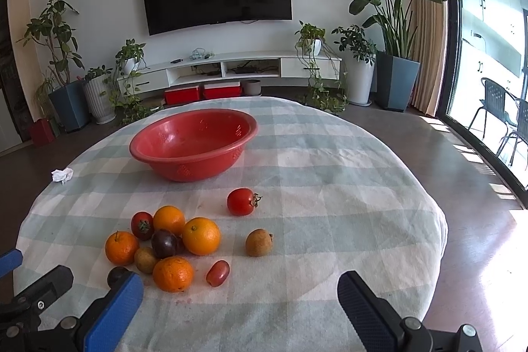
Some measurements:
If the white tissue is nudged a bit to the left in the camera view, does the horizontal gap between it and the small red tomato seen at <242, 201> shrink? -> No.
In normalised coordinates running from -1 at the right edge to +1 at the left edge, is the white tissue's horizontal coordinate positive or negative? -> Positive.
